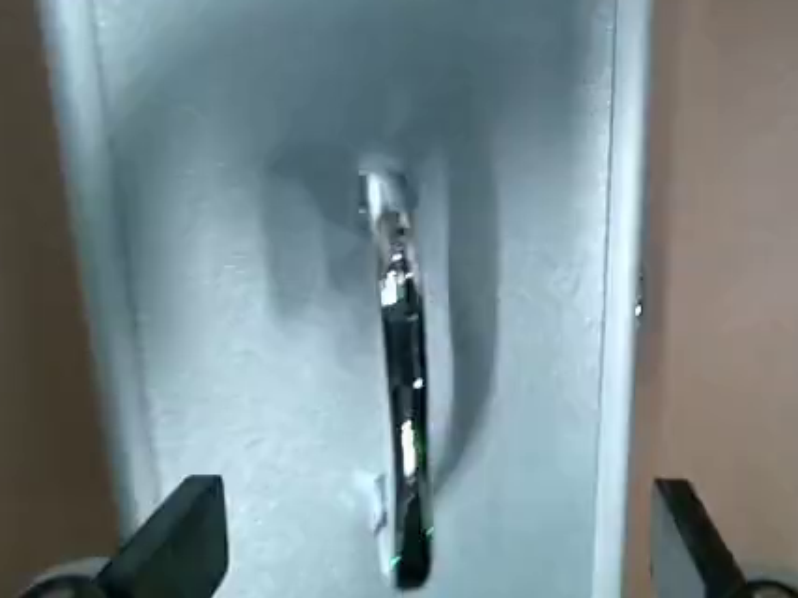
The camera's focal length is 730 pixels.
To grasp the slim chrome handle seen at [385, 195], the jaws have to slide left.
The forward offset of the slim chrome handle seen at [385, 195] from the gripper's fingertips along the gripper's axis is 3.8 cm.
